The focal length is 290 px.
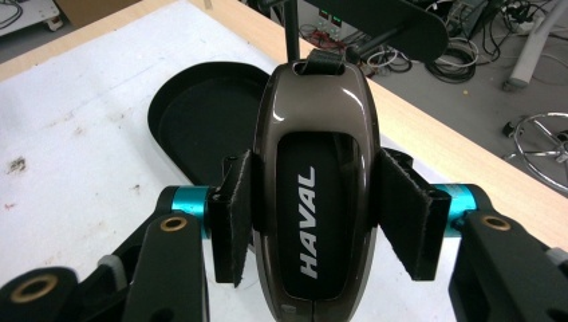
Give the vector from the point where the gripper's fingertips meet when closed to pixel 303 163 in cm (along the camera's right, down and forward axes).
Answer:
(-0.3, -0.6, -2.3)

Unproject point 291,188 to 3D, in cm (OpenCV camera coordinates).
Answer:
(0.2, 0.9, 9.0)

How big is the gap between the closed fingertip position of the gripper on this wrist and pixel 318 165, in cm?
2.4

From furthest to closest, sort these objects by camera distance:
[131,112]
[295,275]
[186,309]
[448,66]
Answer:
[448,66] → [131,112] → [295,275] → [186,309]

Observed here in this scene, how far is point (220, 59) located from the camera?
1.398ft

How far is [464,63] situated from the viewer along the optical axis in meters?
1.360

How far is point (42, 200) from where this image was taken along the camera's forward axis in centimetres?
31.1

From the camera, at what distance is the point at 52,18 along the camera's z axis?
1.435 meters

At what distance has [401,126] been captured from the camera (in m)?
0.369

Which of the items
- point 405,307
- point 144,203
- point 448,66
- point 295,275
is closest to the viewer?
point 295,275

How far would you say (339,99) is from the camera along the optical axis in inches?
3.46

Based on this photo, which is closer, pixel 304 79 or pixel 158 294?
pixel 158 294

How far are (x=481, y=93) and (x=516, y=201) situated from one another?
1.192 m

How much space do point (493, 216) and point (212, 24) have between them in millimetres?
499

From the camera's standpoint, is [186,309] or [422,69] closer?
[186,309]

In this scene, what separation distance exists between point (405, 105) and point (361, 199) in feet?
1.128

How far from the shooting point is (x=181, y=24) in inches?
18.92

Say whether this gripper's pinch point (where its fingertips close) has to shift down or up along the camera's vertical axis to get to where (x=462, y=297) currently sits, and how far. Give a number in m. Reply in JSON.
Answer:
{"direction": "down", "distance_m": 0.026}

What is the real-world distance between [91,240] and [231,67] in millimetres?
255

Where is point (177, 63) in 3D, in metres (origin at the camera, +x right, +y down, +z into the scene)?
(-0.156, -0.142, 0.426)

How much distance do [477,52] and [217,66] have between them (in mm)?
1472

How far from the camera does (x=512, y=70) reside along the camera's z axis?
1.276m

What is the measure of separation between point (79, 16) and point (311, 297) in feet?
6.090

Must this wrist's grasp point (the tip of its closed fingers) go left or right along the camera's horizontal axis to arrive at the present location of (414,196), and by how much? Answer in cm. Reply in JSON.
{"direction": "right", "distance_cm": 2.4}

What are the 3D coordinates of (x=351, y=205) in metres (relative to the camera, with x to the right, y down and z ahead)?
(0.021, 0.014, 0.089)

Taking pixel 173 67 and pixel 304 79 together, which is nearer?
pixel 304 79

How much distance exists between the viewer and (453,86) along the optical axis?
1.302 meters
